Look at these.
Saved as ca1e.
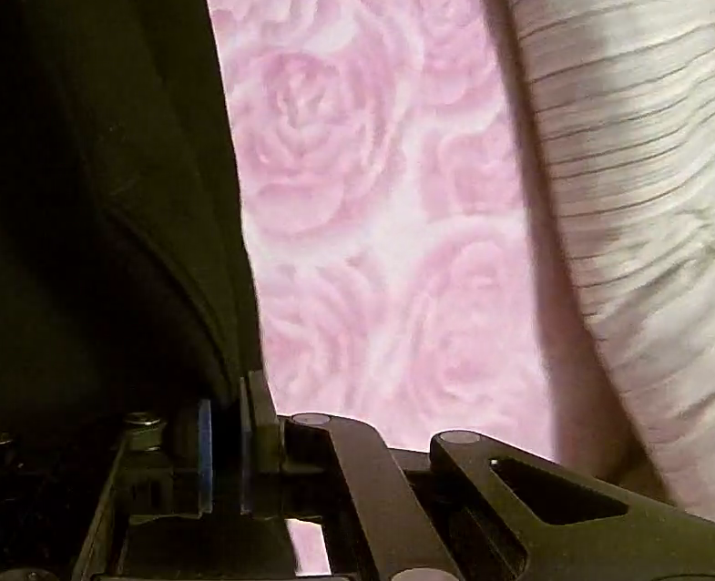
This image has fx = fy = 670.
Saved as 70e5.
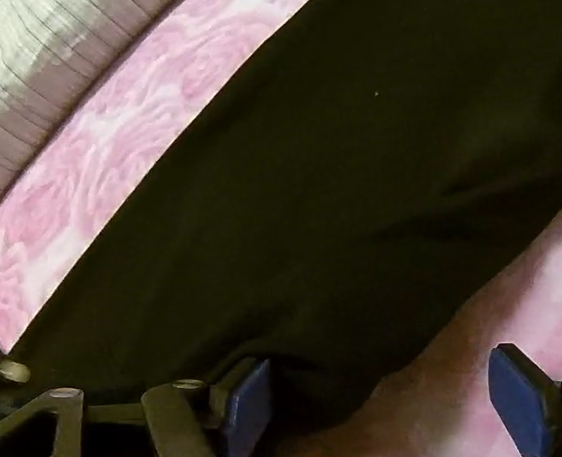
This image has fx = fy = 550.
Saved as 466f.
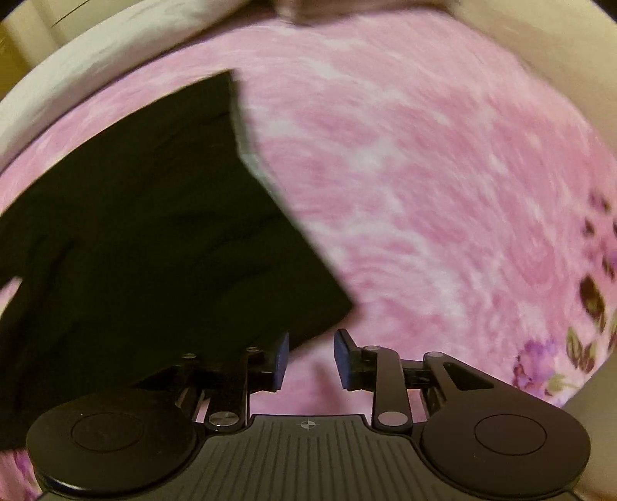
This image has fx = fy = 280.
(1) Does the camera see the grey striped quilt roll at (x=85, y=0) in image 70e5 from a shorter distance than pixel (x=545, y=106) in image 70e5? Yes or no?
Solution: no
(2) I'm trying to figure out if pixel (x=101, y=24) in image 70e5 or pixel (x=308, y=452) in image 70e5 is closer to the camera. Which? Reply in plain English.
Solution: Pixel (x=308, y=452) in image 70e5, by the look of it.
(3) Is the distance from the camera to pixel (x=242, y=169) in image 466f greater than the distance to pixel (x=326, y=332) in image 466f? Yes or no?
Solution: yes
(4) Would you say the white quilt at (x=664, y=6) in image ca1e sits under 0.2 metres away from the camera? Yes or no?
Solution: no
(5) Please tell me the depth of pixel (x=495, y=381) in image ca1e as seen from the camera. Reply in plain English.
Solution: Its depth is about 0.397 metres.
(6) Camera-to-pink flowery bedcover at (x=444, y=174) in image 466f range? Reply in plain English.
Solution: The pink flowery bedcover at (x=444, y=174) in image 466f sits about 0.237 metres away.
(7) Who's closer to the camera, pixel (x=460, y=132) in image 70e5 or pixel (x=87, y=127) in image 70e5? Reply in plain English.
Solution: Pixel (x=460, y=132) in image 70e5 is in front.
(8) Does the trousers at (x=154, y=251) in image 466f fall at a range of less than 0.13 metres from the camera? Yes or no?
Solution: no
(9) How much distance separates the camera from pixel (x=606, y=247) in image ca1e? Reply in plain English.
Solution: It's 0.422 metres away.
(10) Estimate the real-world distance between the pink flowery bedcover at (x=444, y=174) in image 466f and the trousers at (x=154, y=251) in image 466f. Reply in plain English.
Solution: Roughly 0.279 metres.
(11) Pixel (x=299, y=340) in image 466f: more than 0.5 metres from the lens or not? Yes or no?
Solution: no
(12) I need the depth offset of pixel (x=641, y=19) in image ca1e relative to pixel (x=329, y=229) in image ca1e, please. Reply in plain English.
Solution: 0.066 metres farther.
